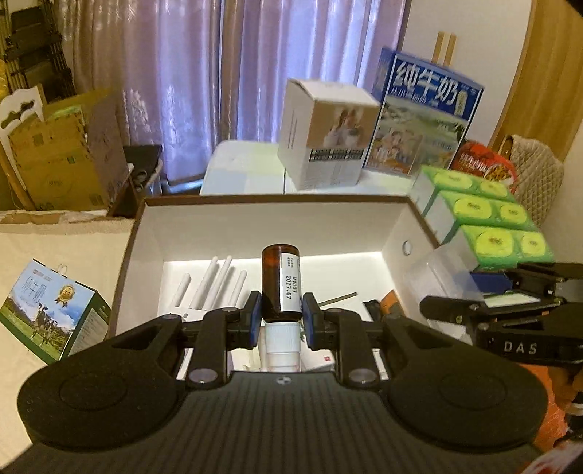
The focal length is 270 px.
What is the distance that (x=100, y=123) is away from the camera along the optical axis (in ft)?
2.438

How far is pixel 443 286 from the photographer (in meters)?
0.178

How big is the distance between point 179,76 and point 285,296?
146.8 centimetres

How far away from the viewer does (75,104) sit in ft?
2.350

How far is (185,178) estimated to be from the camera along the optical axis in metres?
1.661

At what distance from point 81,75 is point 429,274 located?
1.842 metres

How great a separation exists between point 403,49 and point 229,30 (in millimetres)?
852

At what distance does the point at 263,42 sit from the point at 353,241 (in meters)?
1.182

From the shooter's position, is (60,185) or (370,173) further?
(60,185)

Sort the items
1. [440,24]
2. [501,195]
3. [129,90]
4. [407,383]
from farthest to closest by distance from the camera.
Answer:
1. [129,90]
2. [440,24]
3. [501,195]
4. [407,383]

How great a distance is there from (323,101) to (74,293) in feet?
2.038

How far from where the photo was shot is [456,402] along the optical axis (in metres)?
0.043

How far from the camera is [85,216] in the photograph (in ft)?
2.545

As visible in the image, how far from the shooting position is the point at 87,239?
715 mm

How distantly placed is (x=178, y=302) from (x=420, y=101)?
0.569 meters

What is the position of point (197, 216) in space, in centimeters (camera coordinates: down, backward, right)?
(-1.8, -31.3, -10.2)

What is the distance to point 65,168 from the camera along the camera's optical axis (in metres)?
0.713

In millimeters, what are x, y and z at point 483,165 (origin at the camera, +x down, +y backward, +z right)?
(-176, -566, 533)

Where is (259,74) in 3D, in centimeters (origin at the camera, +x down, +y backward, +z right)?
(-79.2, -120.8, -12.2)

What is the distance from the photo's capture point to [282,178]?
539mm

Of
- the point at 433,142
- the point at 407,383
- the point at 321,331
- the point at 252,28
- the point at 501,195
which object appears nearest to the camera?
the point at 407,383

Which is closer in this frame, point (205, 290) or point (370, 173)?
point (205, 290)

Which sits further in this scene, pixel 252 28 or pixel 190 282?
pixel 252 28
